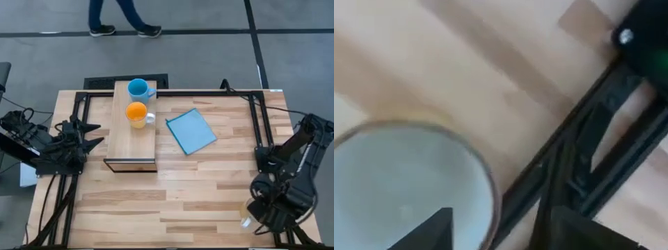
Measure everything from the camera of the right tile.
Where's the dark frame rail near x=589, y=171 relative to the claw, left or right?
Right.
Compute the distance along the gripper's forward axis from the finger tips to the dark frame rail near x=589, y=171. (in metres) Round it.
Approx. 0.12 m.
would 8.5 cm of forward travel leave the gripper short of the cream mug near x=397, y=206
Nope.
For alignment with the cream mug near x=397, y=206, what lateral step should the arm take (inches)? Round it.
Left: 2 in.
